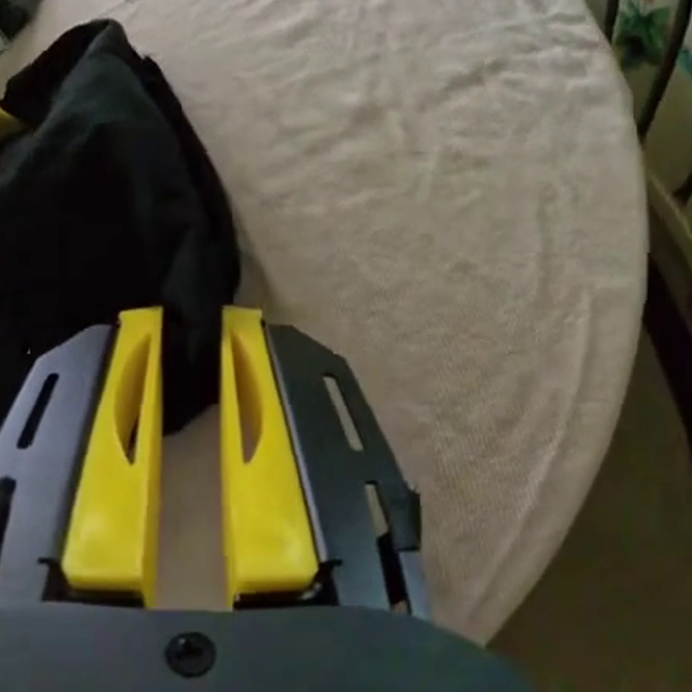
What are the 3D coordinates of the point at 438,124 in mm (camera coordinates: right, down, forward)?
(68, -139, 272)

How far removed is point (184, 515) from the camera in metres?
0.220

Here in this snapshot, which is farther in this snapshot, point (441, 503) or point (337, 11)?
point (337, 11)

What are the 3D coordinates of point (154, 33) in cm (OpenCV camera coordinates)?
(-16.9, -31.7, 34.7)

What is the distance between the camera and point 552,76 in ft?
0.896

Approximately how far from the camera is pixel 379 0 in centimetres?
31.5

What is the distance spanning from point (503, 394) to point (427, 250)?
87mm

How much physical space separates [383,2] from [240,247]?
0.254 meters

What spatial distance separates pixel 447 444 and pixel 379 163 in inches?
6.64

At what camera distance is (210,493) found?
22.2 centimetres

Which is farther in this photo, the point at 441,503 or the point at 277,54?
the point at 277,54

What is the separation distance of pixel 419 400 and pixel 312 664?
0.602 ft

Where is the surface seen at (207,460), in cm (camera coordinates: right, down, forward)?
(-7.2, 6.3, 22.8)

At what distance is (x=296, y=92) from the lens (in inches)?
11.63

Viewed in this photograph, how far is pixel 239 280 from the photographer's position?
256mm

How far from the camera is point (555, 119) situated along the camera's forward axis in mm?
264

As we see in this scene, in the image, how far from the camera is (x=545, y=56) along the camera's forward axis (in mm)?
279

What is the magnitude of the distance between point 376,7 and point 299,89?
0.376 feet

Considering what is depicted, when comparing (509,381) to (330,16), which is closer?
(509,381)

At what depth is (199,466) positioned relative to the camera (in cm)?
22.7

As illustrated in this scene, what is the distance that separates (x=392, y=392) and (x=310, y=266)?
85mm
